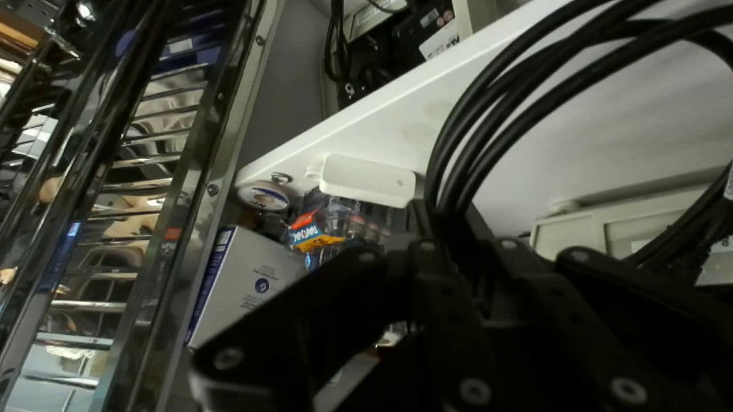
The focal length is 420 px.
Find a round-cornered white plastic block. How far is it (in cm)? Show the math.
Location: (367, 180)
Endpoints: (307, 169), (416, 190)
Size in pixels = √((416 − 307)² + (190 − 169)²) = 111 px
True size ≈ 8.2 cm
Distance = focal length × true size / size in pixels = 420 × 8.2 / 111 = 31.0 cm
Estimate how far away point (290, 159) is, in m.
0.326
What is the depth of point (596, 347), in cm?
7.8
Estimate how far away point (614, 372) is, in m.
0.071
